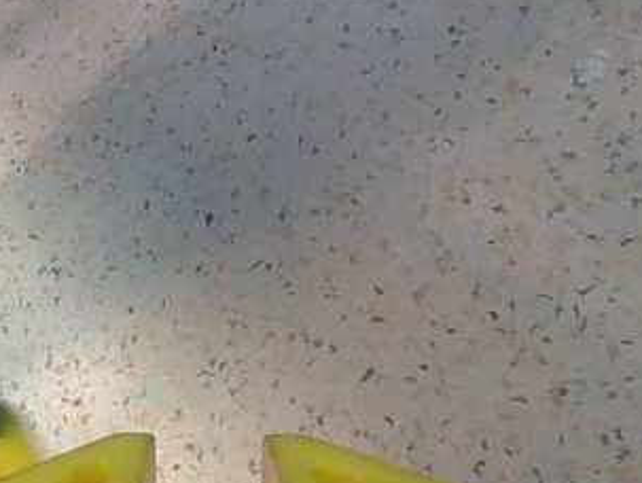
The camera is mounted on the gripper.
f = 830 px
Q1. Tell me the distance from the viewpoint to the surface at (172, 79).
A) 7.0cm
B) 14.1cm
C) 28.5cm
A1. C) 28.5cm

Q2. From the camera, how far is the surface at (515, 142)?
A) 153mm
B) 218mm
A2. B) 218mm

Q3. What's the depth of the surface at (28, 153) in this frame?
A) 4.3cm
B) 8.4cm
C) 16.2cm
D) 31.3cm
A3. D) 31.3cm

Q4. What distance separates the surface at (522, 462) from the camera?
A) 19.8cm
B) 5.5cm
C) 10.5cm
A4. A) 19.8cm

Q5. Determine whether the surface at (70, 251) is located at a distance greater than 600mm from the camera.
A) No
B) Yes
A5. A) No

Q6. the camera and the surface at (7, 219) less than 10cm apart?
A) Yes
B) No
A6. B) No

